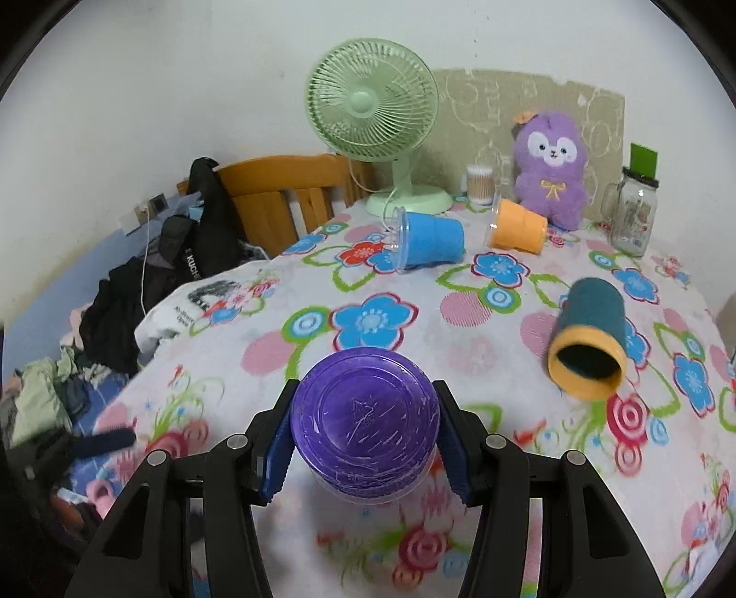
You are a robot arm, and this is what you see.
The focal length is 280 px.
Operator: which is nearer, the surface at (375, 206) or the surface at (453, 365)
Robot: Closer: the surface at (453, 365)
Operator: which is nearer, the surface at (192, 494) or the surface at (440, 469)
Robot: Closer: the surface at (192, 494)
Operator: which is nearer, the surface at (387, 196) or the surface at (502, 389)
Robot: Closer: the surface at (502, 389)
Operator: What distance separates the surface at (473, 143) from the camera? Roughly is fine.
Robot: Its depth is about 0.47 metres.
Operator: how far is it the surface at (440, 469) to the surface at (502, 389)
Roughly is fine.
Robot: Best guess: 0.08 metres.
